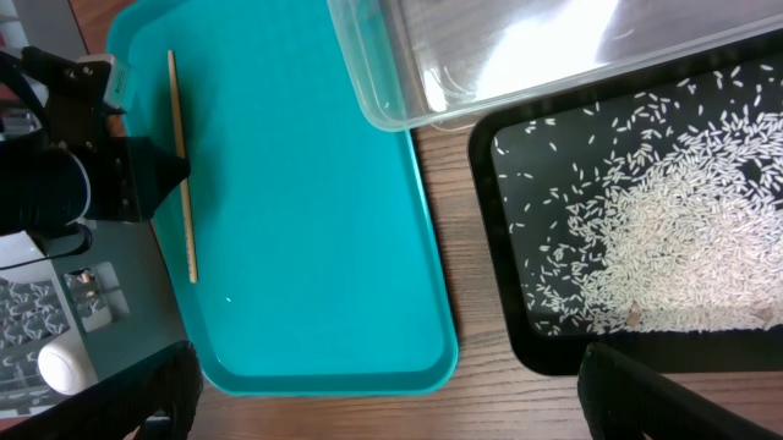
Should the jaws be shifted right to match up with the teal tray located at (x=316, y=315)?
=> No.
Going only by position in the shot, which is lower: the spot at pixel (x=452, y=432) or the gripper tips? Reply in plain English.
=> The spot at pixel (x=452, y=432) is lower in the shot.
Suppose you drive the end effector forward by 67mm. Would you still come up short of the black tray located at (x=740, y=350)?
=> Yes.
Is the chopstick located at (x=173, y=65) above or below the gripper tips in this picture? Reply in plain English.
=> In the picture, the chopstick located at (x=173, y=65) is above the gripper tips.
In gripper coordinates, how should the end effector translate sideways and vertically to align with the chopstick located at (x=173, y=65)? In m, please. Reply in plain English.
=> The alignment correction needed for the chopstick located at (x=173, y=65) in the tool frame is 0.216m left and 0.047m up.
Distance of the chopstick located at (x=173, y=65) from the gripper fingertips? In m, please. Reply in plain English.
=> From the fingertips, the distance to the chopstick located at (x=173, y=65) comes to 0.411m.
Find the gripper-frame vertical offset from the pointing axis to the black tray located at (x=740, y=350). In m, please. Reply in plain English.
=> The gripper's vertical error to the black tray located at (x=740, y=350), expressed in its own frame, is 0.112m down.
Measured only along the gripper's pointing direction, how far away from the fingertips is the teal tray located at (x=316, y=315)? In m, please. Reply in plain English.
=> Moving straight along its axis, the tool tip reaches the level of the teal tray located at (x=316, y=315) after 0.239m.
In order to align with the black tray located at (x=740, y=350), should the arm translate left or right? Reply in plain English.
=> The side of the gripper that the black tray located at (x=740, y=350) is on is the right.
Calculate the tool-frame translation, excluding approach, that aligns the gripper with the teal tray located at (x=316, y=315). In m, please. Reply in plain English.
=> To center the teal tray located at (x=316, y=315) on the tool axis, the gripper moves 0.071m left and 0.175m down.
